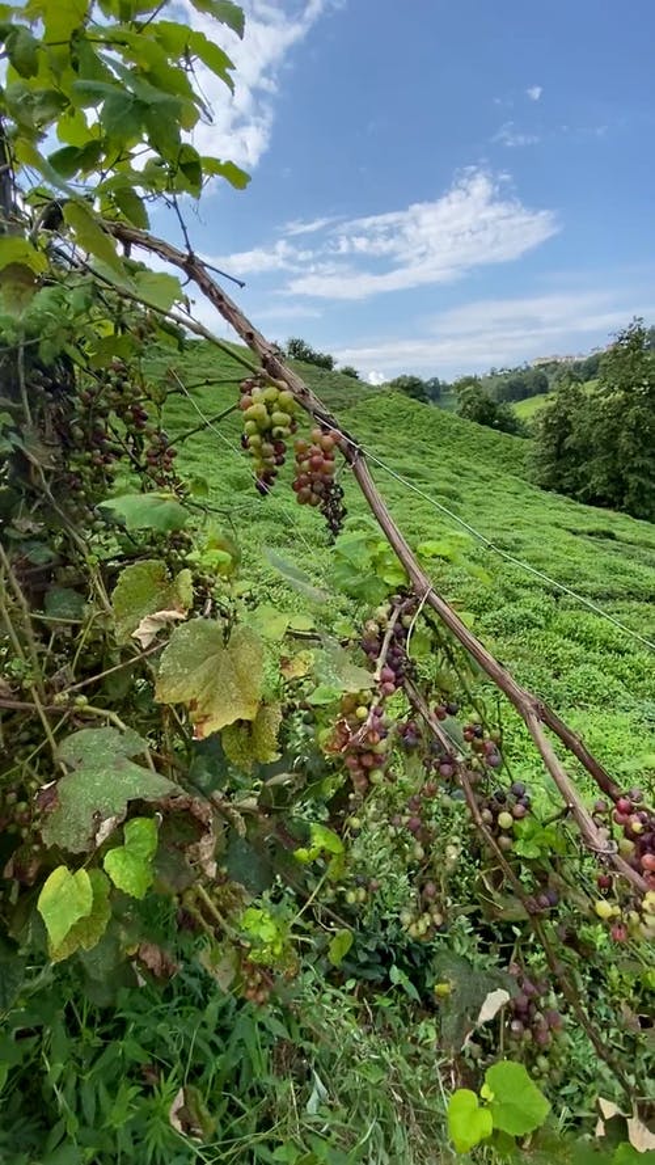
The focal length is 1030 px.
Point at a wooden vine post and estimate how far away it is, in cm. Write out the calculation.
Position in the image: (409, 558)
Edge pixels: (115, 223), (645, 889)
Apparent size = √((645 − 115)² + (889 − 223)²) = 851 px
Physical size ≈ 94.5 cm
Distance = focal length × physical size / apparent size = 1030 × 94.5 / 851 = 114.4 cm
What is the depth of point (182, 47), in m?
1.417
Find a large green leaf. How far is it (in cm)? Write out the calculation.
Position in the image: (98, 786)
Edge pixels: (50, 844), (139, 738)
Apparent size = √((139 − 50)² + (844 − 738)²) = 138 px
Physical size ≈ 16.4 cm
Distance = focal length × physical size / apparent size = 1030 × 16.4 / 138 = 122.4 cm
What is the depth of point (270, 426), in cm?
118.7
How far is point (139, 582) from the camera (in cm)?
142.0
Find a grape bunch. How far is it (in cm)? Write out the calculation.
Position in the image: (266, 429)
Edge pixels: (266, 385), (266, 493)
Apparent size = 493 − 385 = 108 px
Physical size ≈ 12.3 cm
Distance = focal length × physical size / apparent size = 1030 × 12.3 / 108 = 117.3 cm
